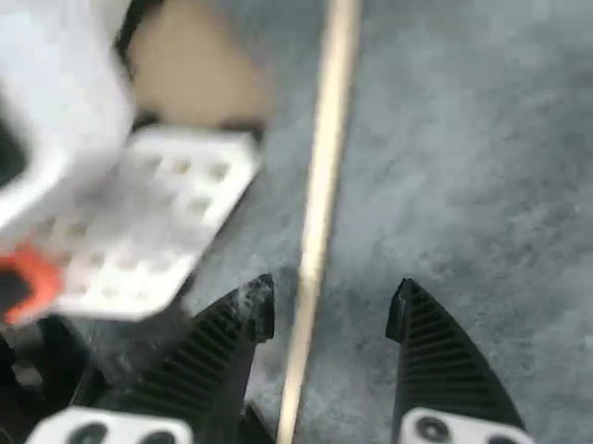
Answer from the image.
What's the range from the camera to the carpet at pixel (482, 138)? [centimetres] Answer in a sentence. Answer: From where the picture was taken, the carpet at pixel (482, 138) is about 11.6 centimetres away.
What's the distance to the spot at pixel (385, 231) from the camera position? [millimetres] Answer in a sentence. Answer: The camera sees the spot at pixel (385, 231) at a depth of 126 millimetres.
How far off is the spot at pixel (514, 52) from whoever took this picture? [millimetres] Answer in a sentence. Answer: The depth of the spot at pixel (514, 52) is 109 millimetres.
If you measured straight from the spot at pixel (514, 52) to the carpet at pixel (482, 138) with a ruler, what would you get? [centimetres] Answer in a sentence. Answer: The direct distance between the spot at pixel (514, 52) and the carpet at pixel (482, 138) works out to 2.3 centimetres.
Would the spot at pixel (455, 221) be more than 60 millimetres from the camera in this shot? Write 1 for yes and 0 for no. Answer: 1
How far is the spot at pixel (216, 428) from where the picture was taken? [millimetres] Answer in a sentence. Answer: Along the camera's viewing axis, the spot at pixel (216, 428) is 82 millimetres out.
